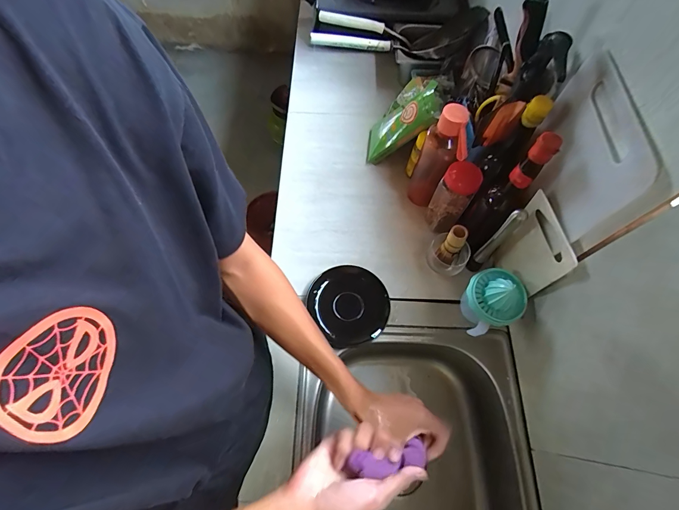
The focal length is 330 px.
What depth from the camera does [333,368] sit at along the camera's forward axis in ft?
1.46

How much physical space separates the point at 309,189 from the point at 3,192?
24.61 inches

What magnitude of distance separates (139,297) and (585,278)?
0.54m

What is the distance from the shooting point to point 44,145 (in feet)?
0.61

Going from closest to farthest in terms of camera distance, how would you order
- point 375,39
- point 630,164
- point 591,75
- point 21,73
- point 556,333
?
point 21,73 → point 630,164 → point 591,75 → point 556,333 → point 375,39

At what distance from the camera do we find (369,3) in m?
0.88

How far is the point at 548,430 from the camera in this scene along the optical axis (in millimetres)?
522

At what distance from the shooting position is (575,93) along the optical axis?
1.635 ft

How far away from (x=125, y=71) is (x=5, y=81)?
62 mm

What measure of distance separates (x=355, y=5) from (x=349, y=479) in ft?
3.44

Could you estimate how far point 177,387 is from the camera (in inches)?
10.89

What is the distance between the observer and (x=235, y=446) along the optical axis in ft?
1.43

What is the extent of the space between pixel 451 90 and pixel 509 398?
680mm

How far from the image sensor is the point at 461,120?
0.56 metres

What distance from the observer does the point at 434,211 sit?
2.316ft

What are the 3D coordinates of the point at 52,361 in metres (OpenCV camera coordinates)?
(-0.166, 0.061, 0.193)

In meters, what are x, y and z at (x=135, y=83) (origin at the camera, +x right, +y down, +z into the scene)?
(-0.133, -0.112, 0.218)

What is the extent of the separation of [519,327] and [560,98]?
15.38 inches

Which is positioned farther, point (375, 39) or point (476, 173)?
point (375, 39)

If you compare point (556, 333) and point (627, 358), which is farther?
point (556, 333)

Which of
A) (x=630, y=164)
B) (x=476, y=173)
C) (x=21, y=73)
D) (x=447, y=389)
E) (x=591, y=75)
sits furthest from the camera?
(x=447, y=389)

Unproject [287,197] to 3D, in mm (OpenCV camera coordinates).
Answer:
(-119, -131, 762)

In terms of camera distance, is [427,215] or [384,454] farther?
[427,215]
